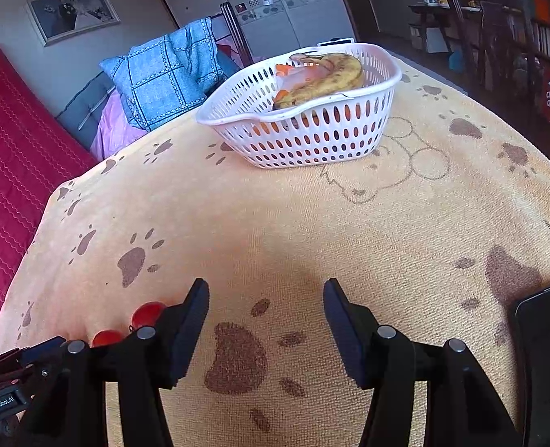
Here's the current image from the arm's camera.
Q: the depth at pixel [309, 250]?
A: 15.8 cm
Q: At what distance from the camera does pixel [360, 187] appear?
A: 17.8 cm
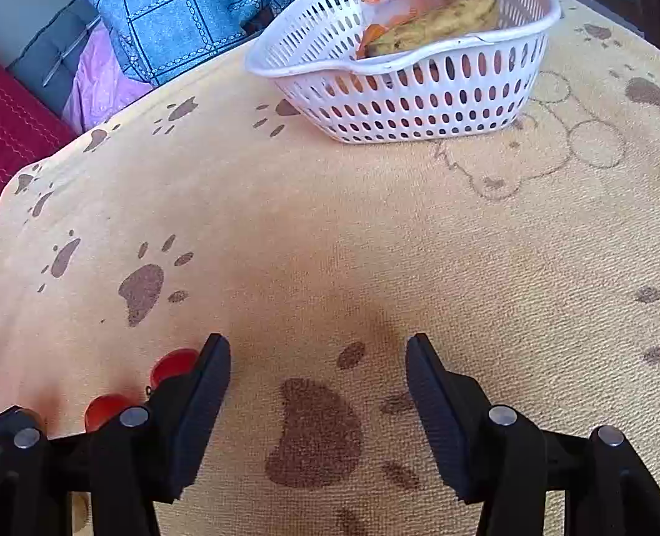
Q: the depth at pixel [366, 0]?
A: 23.3 cm
Q: At what distance from the camera does pixel [47, 402] appear?
A: 19.5 cm
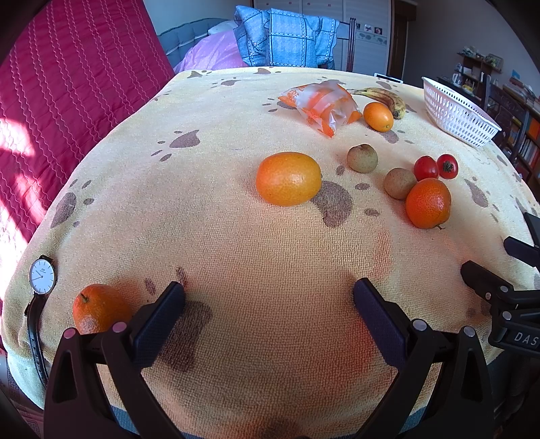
Q: the depth at pixel [266, 308]?
A: 10.6 cm
Q: At what distance from the camera does pixel [356, 120] appear?
A: 22.7 cm
